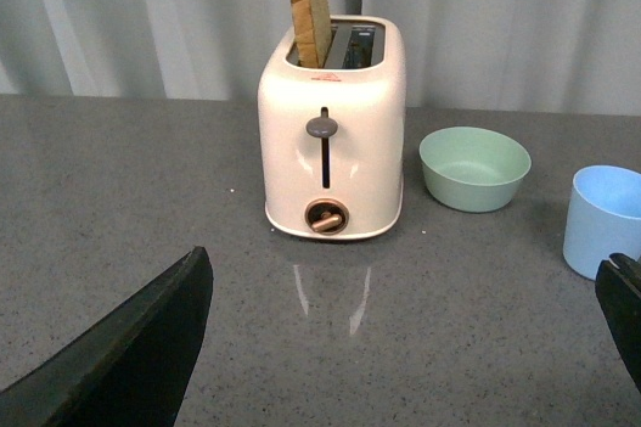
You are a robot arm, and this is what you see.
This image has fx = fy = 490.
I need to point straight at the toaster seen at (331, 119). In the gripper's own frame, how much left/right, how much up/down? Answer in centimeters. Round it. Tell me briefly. Go 3 centimeters left and 9 centimeters down.
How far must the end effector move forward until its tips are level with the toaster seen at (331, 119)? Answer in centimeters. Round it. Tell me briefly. Still 27 centimeters.
